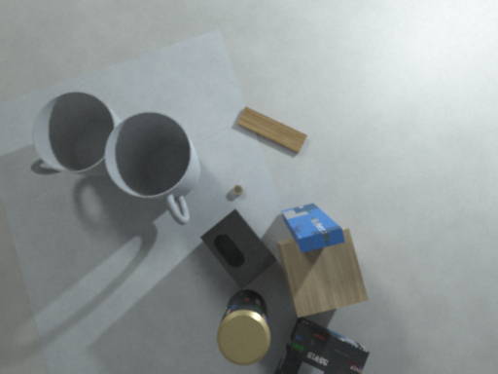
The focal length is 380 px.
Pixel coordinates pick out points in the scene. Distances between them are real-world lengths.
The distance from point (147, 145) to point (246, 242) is 7 inches.
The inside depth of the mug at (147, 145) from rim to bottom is 5 inches.
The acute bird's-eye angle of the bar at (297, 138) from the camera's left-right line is 26°.
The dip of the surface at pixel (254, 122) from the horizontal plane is 0°.
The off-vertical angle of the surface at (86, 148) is 90°.
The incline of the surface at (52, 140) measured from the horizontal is 85°.
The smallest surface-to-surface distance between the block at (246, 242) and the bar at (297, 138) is 4 inches.
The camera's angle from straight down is 6°.
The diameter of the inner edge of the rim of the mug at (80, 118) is 4 inches.
